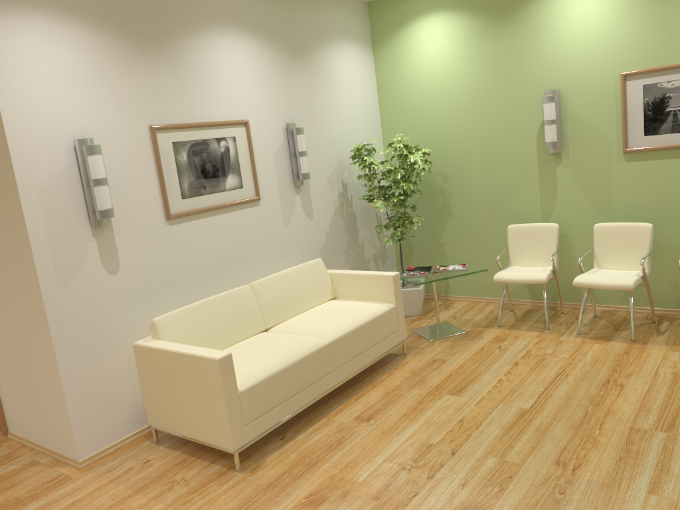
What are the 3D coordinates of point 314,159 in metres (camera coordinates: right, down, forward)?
(-0.25, -0.93, 5.77)

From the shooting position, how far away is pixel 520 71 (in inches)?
222

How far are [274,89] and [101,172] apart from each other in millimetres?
2006

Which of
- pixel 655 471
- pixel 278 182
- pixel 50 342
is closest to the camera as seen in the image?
pixel 655 471

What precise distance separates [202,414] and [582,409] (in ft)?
7.99

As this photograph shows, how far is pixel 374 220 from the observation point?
6.61 meters

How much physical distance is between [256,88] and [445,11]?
222 centimetres

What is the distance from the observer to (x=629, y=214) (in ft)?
17.6

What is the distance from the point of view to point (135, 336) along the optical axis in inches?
166

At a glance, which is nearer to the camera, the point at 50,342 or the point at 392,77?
the point at 50,342

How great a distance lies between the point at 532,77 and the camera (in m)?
5.59

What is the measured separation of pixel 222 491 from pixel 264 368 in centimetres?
78

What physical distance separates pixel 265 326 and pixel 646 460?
2753mm

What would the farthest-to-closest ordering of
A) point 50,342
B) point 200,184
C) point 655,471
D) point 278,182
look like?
point 278,182, point 200,184, point 50,342, point 655,471

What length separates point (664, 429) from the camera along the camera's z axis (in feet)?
11.4

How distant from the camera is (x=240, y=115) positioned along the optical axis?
4985 millimetres

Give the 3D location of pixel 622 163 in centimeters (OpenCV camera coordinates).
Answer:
(254, -82, 529)

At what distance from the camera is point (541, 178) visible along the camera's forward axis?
5.76 m

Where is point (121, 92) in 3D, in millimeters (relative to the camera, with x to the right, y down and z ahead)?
(-1517, -1129, 4096)

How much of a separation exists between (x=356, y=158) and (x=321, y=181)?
43 cm

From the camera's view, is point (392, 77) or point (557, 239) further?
point (392, 77)

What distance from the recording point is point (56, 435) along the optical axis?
402cm
